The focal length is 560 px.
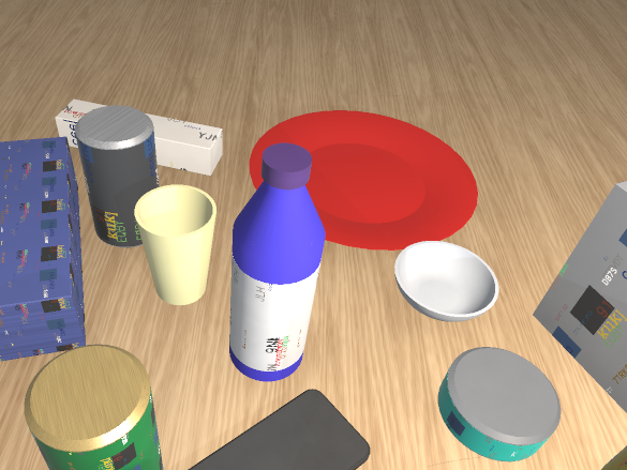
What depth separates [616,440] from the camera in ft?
1.486

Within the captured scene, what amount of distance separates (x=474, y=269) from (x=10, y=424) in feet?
1.379

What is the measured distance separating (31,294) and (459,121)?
0.596 meters

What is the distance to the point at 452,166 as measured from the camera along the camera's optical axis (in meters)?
0.682

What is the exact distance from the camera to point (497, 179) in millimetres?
699

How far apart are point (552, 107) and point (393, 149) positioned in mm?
292

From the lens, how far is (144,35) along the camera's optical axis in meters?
0.876

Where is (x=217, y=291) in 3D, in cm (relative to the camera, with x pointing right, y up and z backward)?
(-8.9, -5.3, -51.3)

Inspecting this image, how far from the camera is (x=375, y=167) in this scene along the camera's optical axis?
68.0 centimetres

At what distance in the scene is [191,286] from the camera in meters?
0.480

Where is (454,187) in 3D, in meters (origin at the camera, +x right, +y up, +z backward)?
(0.159, 0.053, -0.654)

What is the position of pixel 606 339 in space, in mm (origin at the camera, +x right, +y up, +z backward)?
(238, -86, -474)

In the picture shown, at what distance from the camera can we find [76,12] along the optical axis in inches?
35.89

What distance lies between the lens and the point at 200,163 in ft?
2.058

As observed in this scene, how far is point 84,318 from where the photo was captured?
1.530ft
